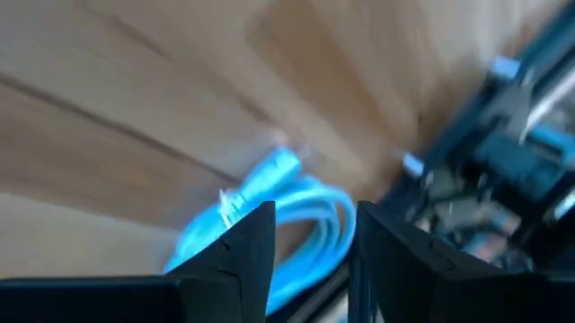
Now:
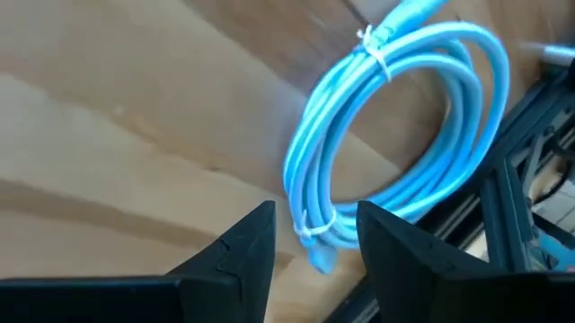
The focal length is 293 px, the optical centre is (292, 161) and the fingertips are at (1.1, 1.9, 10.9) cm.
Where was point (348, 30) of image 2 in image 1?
[212, 185]
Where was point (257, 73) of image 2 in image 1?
[115, 228]
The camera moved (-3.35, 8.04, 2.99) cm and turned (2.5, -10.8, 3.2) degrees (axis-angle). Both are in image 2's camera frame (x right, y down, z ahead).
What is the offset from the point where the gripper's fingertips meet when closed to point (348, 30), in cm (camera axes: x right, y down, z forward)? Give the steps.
In image 1: (212, 185)
Lens distortion: small
Corrected for the turn = (212, 185) rotated by (-2.5, 10.8, -3.2) degrees = (271, 200)
Shift in y = 200 − 30 = 170 px
Pixels from centre = 200 − 161 = 39 px
Depth = (focal length × move down − pixels from centre × move ahead) / shift = (293 × 8.04 − 39 × 2.99) / 170 = (2355.72 − 116.61) / 170 = 2239.11 / 170 = 13.2 cm
Right of the camera = (x − centre x) × depth / focal length = (348 − 292) × 13.2 / 293 = 2.5 cm
Down from the camera = (y − centre y) × depth / focal length = (30 − 161) × 13.2 / 293 = -5.9 cm
Offset = (right, down, depth) − fingertips = (2.5, -5.9, 13.2) − (1.1, 1.9, 10.9) = (1.4, -7.8, 2.3) cm
Between the fingers? no
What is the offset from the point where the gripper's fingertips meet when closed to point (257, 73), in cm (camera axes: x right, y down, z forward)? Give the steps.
In image 1: (115, 228)
Lens distortion: small
Corrected for the turn = (115, 228) rotated by (-2.5, 10.8, -3.2) degrees = (186, 243)
Shift in y = 243 − 73 = 170 px
Pixels from centre = 243 − 161 = 82 px
Depth = (focal length × move down − pixels from centre × move ahead) / shift = (293 × 8.04 − 82 × 2.99) / 170 = (2355.72 − 245.18) / 170 = 2110.54 / 170 = 12.4 cm
Right of the camera = (x − centre x) × depth / focal length = (257 − 292) × 12.4 / 293 = -1.5 cm
Down from the camera = (y − centre y) × depth / focal length = (73 − 161) × 12.4 / 293 = -3.7 cm
Offset = (right, down, depth) − fingertips = (-1.5, -3.7, 12.4) − (1.1, 1.9, 10.9) = (-2.6, -5.6, 1.5) cm
Between the fingers? no
